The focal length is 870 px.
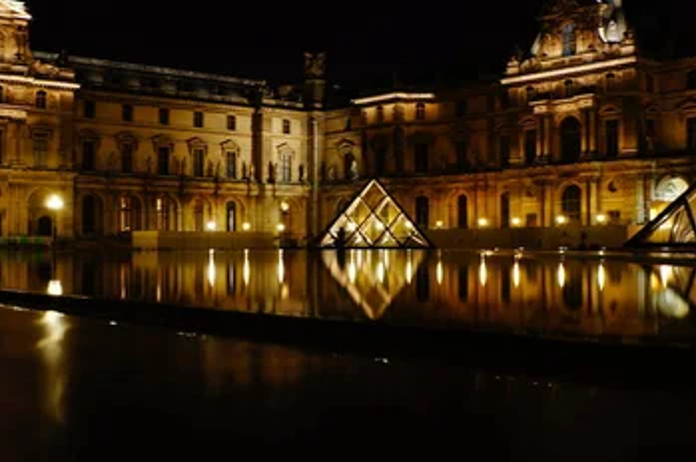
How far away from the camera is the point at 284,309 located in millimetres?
9466

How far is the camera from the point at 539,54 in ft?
174

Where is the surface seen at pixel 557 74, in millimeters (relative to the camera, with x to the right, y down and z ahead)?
(12212, -9164, 51681)

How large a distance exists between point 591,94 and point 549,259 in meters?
25.0

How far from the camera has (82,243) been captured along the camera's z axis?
48076 mm

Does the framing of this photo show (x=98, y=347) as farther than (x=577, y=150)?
No

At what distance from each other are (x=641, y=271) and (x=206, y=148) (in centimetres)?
4691

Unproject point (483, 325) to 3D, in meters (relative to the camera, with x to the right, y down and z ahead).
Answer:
(1.22, 0.85, 8.01)

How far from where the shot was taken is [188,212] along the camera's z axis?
6052 centimetres

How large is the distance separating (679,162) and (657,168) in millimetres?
1150

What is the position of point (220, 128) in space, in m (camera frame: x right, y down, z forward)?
(-9.24, -7.43, 62.64)

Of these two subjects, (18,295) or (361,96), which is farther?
(361,96)

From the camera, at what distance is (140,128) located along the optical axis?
58878mm

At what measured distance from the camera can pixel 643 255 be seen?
88.6ft

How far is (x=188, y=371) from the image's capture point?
19.4 ft

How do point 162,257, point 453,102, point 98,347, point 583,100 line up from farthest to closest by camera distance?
point 453,102 > point 583,100 > point 162,257 > point 98,347

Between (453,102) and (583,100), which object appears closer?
(583,100)

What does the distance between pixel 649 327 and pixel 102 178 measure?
170 feet

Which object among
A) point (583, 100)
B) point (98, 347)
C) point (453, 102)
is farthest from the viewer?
point (453, 102)

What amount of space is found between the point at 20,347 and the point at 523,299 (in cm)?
676

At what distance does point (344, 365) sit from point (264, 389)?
1209 millimetres

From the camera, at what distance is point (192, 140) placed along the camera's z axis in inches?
2409

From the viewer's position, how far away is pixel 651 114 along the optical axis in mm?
49375
